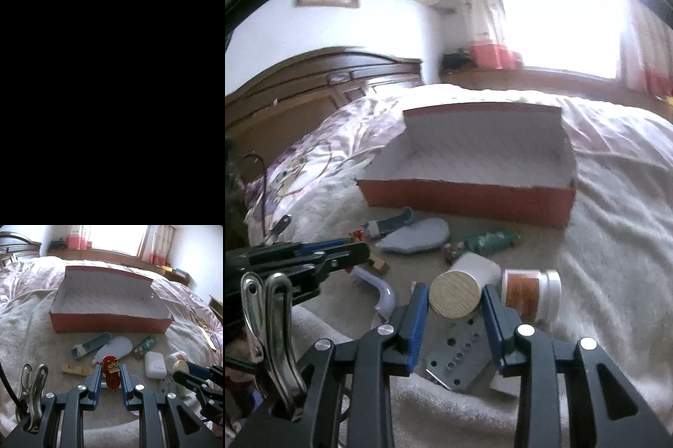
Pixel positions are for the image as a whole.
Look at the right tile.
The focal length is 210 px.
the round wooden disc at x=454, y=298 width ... 1.1 inches.
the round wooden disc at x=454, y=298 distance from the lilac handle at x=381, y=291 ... 3.6 inches.
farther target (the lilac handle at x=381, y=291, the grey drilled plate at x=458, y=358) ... The lilac handle.
